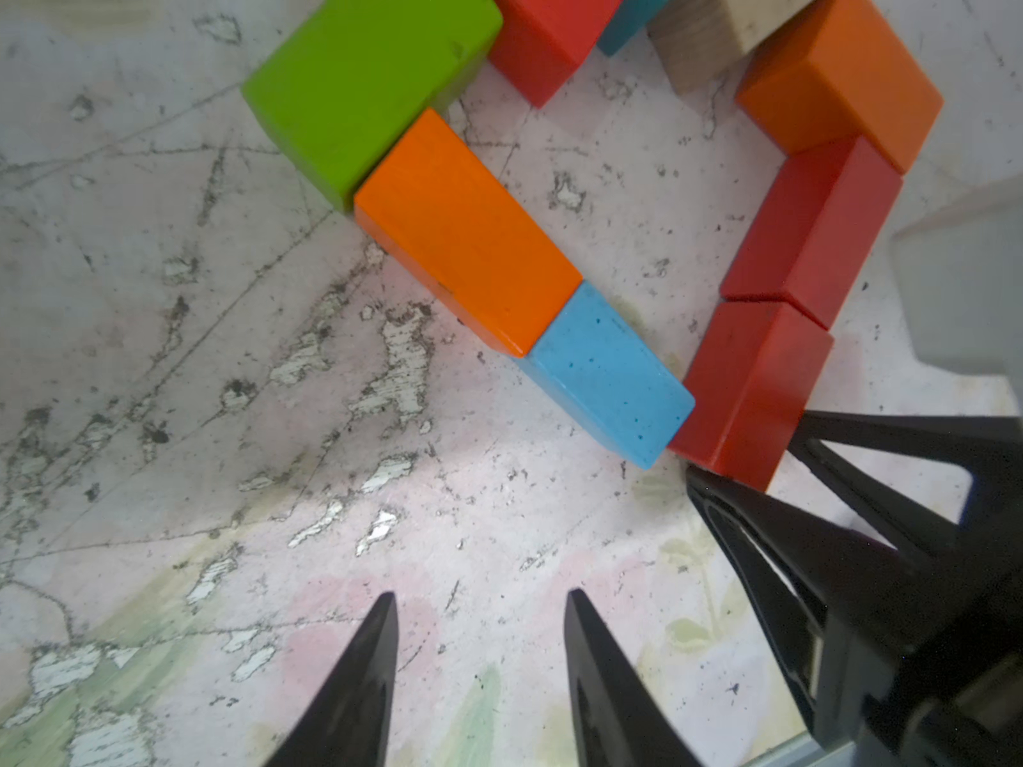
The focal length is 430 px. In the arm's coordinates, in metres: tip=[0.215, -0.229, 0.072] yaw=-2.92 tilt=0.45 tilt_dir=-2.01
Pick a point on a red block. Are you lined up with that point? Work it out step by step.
Red block: at (825, 209)
Where the gripper would land: (435, 506)
Gap right in the image ~ 0.131 m
Gap up in the image ~ 0.096 m
Image right, in the arm's axes = (cos(yaw), sin(yaw)) = (cos(-2.92), sin(-2.92)) = (-0.976, -0.220)
Image up, in the arm's axes = (-sin(yaw), cos(yaw)) = (0.220, -0.976)
Move = gap right * image right + gap up * image up = 0.131 * (-0.976, -0.220) + 0.096 * (0.220, -0.976) = (-0.107, -0.123) m
New position = tip + move = (0.215, -0.229) + (-0.107, -0.123) = (0.108, -0.352) m
Length of the move = sqrt((-0.107)**2 + (-0.123)**2) = 0.163 m
Lined up (within 0.02 m)? 0.163 >= 0.02, so no
